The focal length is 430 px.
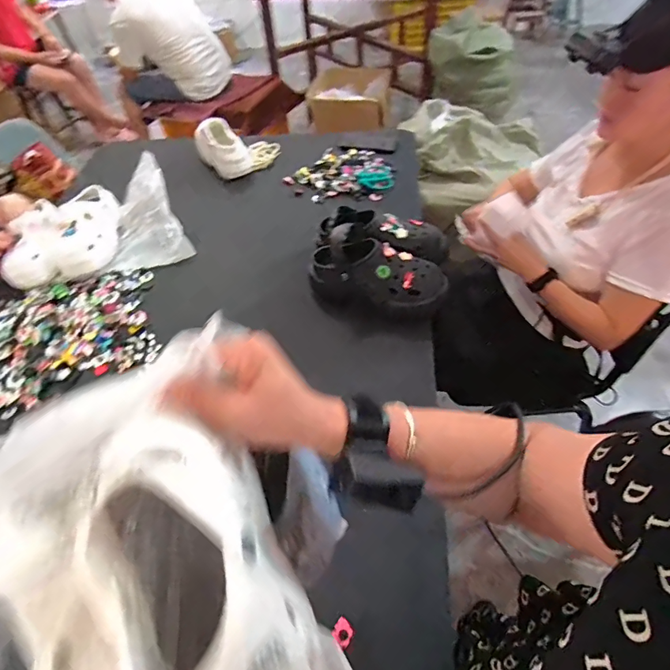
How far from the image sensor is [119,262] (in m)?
0.980

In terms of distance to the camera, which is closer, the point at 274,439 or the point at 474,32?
the point at 274,439

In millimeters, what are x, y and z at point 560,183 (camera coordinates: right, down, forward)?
(496, -333, 950)

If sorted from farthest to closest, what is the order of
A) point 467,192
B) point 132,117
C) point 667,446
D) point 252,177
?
1. point 132,117
2. point 467,192
3. point 252,177
4. point 667,446

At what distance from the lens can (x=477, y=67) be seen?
2.056m

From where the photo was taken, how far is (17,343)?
0.849m

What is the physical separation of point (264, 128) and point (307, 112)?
0.975 feet

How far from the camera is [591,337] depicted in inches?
36.86

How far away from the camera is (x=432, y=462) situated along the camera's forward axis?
0.361 meters

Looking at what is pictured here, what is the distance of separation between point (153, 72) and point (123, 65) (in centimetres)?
15.4

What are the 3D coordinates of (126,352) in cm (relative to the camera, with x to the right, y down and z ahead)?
(-39.9, 3.4, 82.6)

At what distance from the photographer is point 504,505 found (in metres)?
0.354

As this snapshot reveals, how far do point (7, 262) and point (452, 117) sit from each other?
1397mm

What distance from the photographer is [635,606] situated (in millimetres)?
205

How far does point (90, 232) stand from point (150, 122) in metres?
1.787

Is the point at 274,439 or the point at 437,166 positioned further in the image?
the point at 437,166

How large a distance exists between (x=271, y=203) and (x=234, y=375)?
3.266ft

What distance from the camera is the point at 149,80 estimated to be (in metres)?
2.357

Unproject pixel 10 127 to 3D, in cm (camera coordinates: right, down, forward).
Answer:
(-109.4, -70.0, 145.5)

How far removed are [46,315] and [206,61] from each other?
173.3 centimetres

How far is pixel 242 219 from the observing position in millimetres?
1271

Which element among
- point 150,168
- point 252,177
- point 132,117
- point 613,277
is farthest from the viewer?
point 132,117

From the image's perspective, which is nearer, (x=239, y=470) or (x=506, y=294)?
(x=239, y=470)
